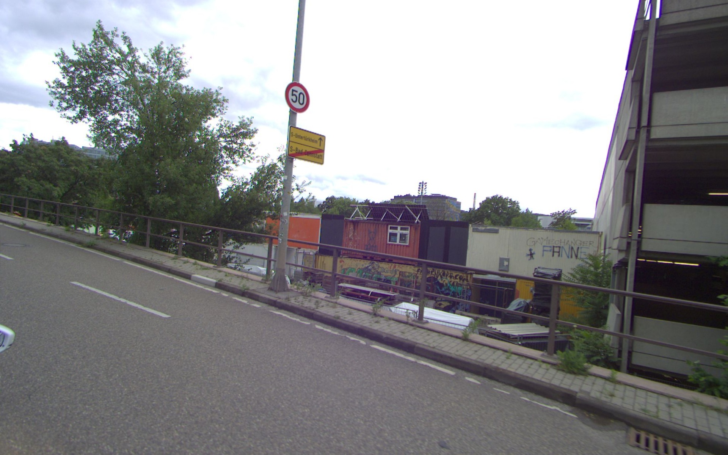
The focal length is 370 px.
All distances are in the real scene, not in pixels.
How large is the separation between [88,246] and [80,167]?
61.1 feet

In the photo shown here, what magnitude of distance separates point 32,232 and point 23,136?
13.7 m

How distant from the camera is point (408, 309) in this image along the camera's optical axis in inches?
556

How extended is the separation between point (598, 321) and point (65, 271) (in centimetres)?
1606

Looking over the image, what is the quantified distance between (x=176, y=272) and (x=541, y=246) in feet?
61.2

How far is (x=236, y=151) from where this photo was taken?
18722 millimetres

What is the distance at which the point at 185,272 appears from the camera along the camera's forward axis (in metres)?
9.19

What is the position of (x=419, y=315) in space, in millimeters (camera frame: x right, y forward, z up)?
(2056, 14139, -2839)

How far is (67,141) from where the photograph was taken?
1079 inches

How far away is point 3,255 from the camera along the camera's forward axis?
9.06m

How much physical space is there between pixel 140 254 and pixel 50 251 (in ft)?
7.69

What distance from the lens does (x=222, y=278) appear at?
332 inches

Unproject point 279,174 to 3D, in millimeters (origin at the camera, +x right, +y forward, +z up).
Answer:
(-3497, 15127, 2435)

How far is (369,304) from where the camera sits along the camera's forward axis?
15044 mm

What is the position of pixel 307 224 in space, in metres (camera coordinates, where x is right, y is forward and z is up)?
(-4.56, 29.38, 0.99)

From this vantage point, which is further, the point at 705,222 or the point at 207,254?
the point at 207,254

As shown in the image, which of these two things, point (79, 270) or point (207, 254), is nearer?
point (79, 270)

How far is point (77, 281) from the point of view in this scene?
716cm

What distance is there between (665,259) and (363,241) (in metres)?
18.6

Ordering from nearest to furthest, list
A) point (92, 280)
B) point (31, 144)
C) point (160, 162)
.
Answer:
point (92, 280), point (160, 162), point (31, 144)

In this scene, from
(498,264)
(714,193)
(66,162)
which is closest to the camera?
(714,193)

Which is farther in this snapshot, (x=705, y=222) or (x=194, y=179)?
(x=194, y=179)

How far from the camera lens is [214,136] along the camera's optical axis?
19889 mm
